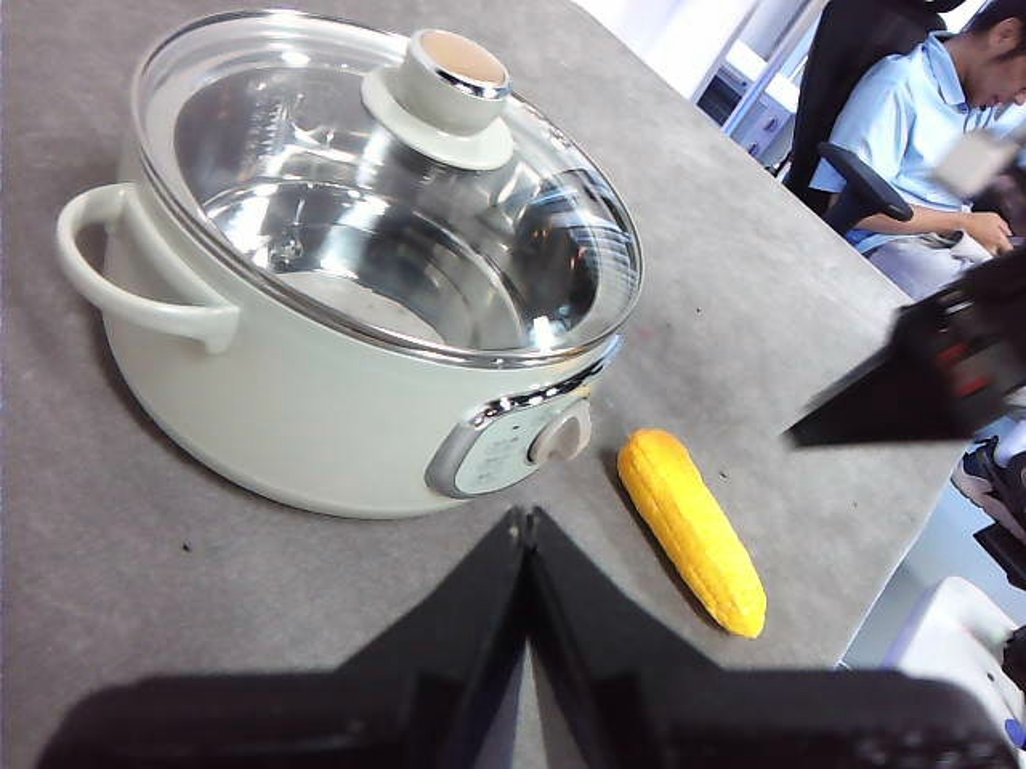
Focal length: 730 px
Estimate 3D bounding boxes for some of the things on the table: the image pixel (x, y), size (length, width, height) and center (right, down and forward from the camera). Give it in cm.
yellow toy vegetable: [658, 471], [13.2, 3.8, 3.1], [10.3, 9.0, 44.0] cm

